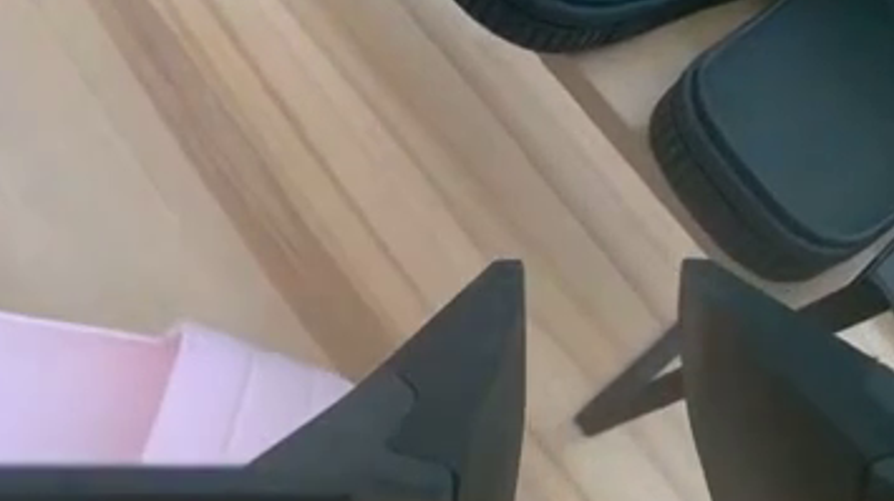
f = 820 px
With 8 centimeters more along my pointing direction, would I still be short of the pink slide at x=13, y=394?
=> yes
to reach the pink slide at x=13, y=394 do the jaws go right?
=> no
